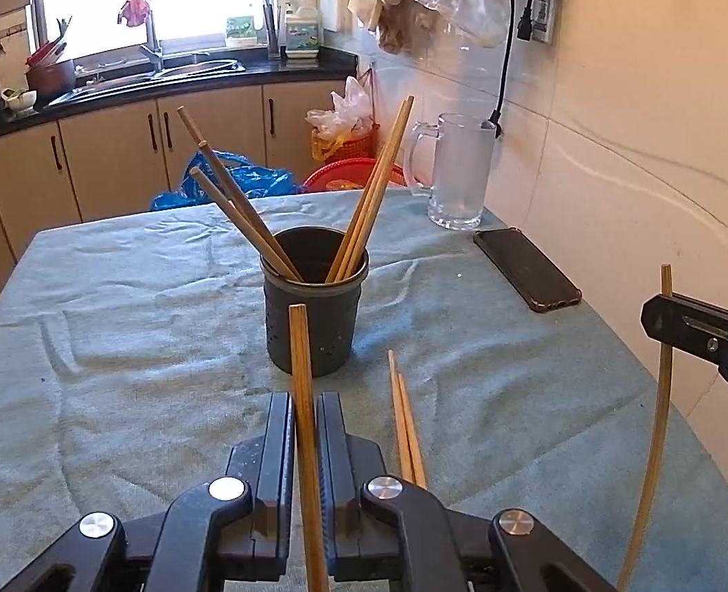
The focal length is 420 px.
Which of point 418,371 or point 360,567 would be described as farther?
point 418,371

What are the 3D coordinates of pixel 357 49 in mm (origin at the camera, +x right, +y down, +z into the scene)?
(2, -876, 1323)

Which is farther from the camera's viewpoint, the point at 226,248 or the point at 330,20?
the point at 330,20

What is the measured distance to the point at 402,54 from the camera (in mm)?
1035

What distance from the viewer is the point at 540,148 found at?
66.4cm

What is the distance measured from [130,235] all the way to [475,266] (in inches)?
18.04

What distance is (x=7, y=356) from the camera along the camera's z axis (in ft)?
1.020

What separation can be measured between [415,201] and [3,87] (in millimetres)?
1937

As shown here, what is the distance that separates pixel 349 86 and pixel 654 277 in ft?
3.353

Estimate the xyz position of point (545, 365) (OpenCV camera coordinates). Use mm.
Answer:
(180, 67, 384)

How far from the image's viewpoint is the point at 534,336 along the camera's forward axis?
41.8 centimetres

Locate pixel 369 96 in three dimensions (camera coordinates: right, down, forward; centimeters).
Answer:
(3.3, -66.7, 130.9)

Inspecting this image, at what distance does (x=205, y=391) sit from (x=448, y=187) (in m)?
0.413

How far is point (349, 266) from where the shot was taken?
0.326 meters

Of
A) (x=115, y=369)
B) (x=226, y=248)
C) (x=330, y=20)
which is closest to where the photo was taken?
(x=115, y=369)

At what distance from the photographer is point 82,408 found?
287mm

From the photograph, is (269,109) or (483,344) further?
(269,109)

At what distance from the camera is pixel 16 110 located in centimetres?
107.6

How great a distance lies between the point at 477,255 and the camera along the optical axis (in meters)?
0.534

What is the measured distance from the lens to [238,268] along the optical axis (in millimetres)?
465

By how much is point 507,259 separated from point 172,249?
0.424 meters

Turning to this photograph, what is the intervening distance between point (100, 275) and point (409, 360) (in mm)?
366

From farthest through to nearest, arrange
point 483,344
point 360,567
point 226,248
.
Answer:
point 226,248
point 483,344
point 360,567
